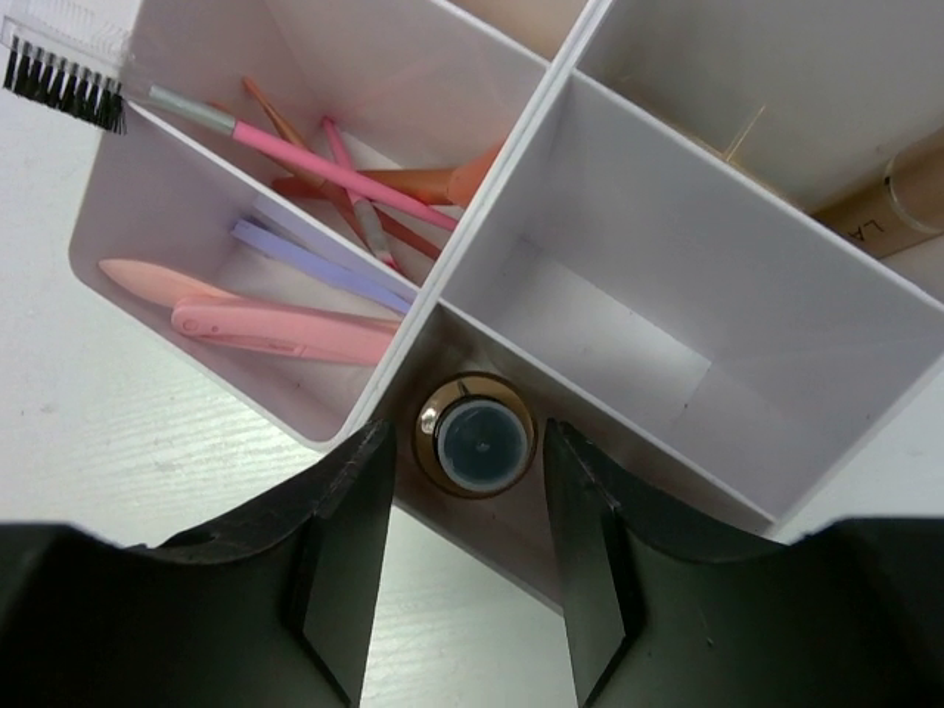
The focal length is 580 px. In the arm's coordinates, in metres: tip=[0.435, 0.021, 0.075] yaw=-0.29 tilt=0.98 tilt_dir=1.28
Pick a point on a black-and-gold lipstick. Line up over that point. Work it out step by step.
Black-and-gold lipstick: pixel (472, 432)
Where the gripper would land: (467, 432)
Gap right in the picture ≈ 0.002 m
Gap up in the picture ≈ 0.001 m
Picture right, in the arm's axes = (cos(yaw), sin(yaw)) = (cos(-0.29), sin(-0.29)) = (0.958, -0.286)
Picture up, in the arm's axes = (-sin(yaw), cos(yaw)) = (0.286, 0.958)
Move = gap right × picture right + gap up × picture up = 0.002 × (0.958, -0.286) + 0.001 × (0.286, 0.958) = (0.002, 0.000) m
Target = tip + move = (0.435, 0.021) + (0.002, 0.000) = (0.437, 0.021) m
Length of the move = √(0.002² + 0.000²) = 0.002 m
Lined up before the move (within 0.02 m)? 0.002 < 0.02, so yes
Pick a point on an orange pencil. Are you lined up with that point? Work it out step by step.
Orange pencil: pixel (443, 180)
Where the gripper would land: (467, 432)
Gap right in the picture ≈ -0.007 m
Gap up in the picture ≈ 0.074 m
Picture right, in the arm's axes = (cos(yaw), sin(yaw)) = (cos(-0.29), sin(-0.29)) = (0.958, -0.286)
Picture up, in the arm's axes = (-sin(yaw), cos(yaw)) = (0.286, 0.958)
Move = gap right × picture right + gap up × picture up = -0.007 × (0.958, -0.286) + 0.074 × (0.286, 0.958) = (0.014, 0.073) m
Target = tip + move = (0.435, 0.021) + (0.014, 0.073) = (0.449, 0.094) m
Length of the move = √(0.014² + 0.073²) = 0.074 m
Lined up (within 0.02 m)? 0.074 ≥ 0.02, so no
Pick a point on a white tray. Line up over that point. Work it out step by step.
White tray: pixel (494, 221)
Where the gripper would land: (467, 432)
Gap right in the picture ≈ 0.008 m
Gap up in the picture ≈ 0.048 m
Picture right, in the arm's axes = (cos(yaw), sin(yaw)) = (cos(-0.29), sin(-0.29)) = (0.958, -0.286)
Picture up, in the arm's axes = (-sin(yaw), cos(yaw)) = (0.286, 0.958)
Move = gap right × picture right + gap up × picture up = 0.008 × (0.958, -0.286) + 0.048 × (0.286, 0.958) = (0.021, 0.044) m
Target = tip + move = (0.435, 0.021) + (0.021, 0.044) = (0.456, 0.065) m
Length of the move = √(0.021² + 0.044²) = 0.049 m
Lined up before the move (within 0.02 m)? 0.049 ≥ 0.02, so no
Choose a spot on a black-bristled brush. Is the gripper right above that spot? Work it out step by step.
Black-bristled brush: pixel (59, 77)
Where the gripper would land: (467, 432)
Gap right in the picture ≈ -0.092 m
Gap up in the picture ≈ 0.082 m
Picture right, in the arm's axes = (cos(yaw), sin(yaw)) = (cos(-0.29), sin(-0.29)) = (0.958, -0.286)
Picture up, in the arm's axes = (-sin(yaw), cos(yaw)) = (0.286, 0.958)
Move = gap right × picture right + gap up × picture up = -0.092 × (0.958, -0.286) + 0.082 × (0.286, 0.958) = (-0.065, 0.105) m
Target = tip + move = (0.435, 0.021) + (-0.065, 0.105) = (0.370, 0.126) m
Length of the move = √((-0.065)² + 0.105²) = 0.123 m
Lined up (within 0.02 m)? 0.123 ≥ 0.02, so no
